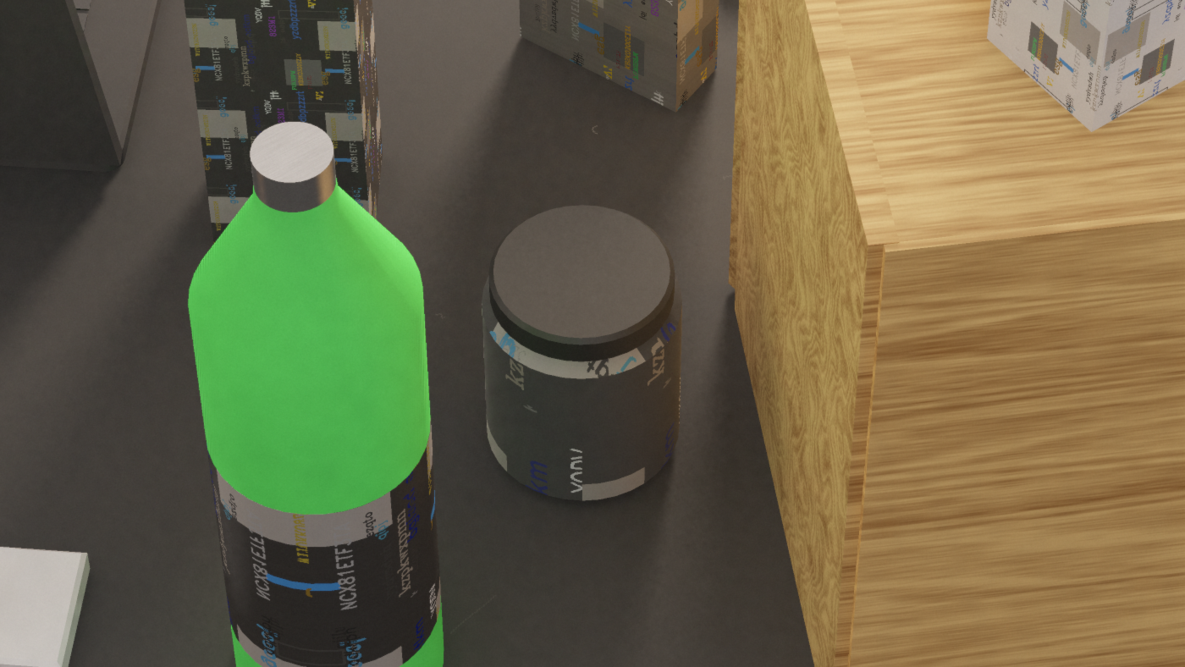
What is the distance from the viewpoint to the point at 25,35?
5.302 ft

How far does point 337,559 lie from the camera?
4.702 ft

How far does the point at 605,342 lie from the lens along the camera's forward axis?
1529 mm

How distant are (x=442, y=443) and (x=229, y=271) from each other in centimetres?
29.9

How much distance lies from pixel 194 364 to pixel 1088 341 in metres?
0.475

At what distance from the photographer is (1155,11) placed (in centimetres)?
130.8

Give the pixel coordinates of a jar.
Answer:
(582,352)

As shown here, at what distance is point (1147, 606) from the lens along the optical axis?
1490 mm

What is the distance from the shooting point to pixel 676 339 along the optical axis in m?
1.564

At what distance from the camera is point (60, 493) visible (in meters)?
1.614

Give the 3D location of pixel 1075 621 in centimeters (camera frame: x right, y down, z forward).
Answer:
(19.6, 11.7, 149.0)

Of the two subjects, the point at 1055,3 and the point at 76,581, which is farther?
the point at 76,581

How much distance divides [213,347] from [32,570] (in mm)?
249

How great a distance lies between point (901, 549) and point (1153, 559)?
10.7cm

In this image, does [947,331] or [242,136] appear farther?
[242,136]

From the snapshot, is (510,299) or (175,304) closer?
(510,299)

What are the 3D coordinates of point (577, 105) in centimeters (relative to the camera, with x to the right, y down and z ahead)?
(-0.7, -11.0, 176.6)

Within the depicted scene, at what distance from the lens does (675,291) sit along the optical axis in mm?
1568
